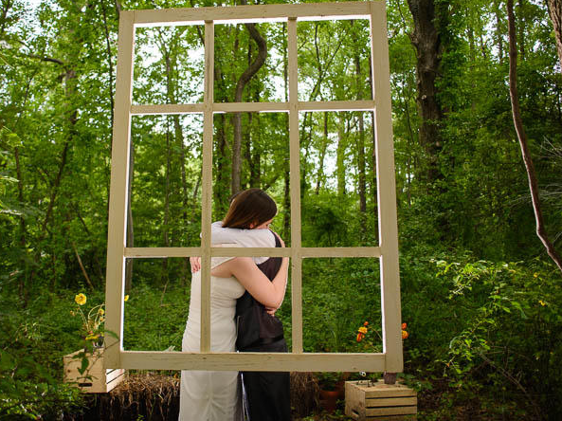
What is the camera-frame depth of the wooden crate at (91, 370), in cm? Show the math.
Opposite edges: (63, 370), (125, 370)
Physical size parallel to the image plane ≈ 35.9 cm
Size in pixels = 125 - 63 = 62 px
Focal length ≈ 540 px
Depth = focal length * physical size / size in pixels = 540 * 35.9 / 62 = 312.7 cm
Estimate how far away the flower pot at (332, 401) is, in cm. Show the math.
Opposite edges: (330, 390), (330, 413)
Physical size parallel to the image plane ≈ 15.3 cm
Size in pixels = 413 - 390 = 23 px
Depth = focal length * physical size / size in pixels = 540 * 15.3 / 23 = 359.2 cm
